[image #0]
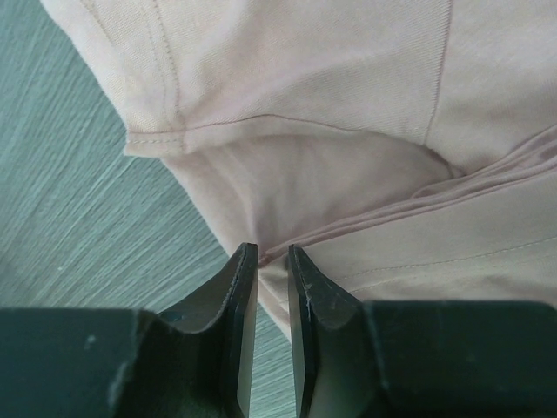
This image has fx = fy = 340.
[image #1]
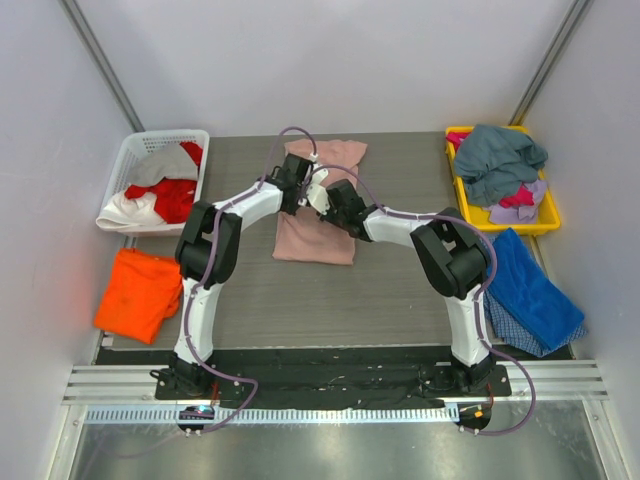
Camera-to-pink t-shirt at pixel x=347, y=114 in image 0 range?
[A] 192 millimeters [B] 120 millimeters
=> [B]
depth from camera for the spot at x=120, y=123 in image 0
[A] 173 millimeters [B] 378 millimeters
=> [A]
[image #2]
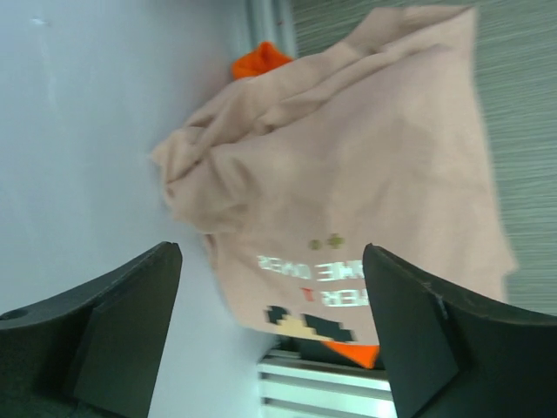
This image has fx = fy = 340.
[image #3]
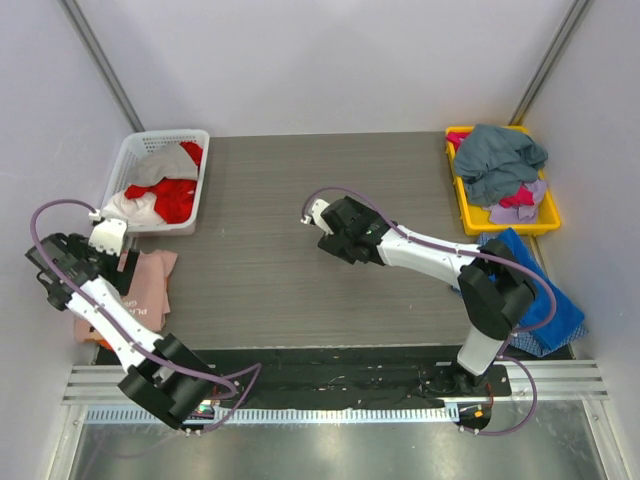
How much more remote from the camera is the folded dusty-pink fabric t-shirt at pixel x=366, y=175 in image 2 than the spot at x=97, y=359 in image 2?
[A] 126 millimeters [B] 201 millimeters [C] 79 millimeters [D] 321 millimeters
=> [A]
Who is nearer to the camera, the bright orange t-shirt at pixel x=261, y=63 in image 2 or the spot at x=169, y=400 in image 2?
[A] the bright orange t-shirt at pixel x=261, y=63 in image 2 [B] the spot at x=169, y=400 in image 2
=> [B]
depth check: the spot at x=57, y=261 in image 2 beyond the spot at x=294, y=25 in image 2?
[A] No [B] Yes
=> [A]
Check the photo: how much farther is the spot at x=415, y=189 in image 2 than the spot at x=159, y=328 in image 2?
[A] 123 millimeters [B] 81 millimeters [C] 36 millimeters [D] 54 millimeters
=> [B]
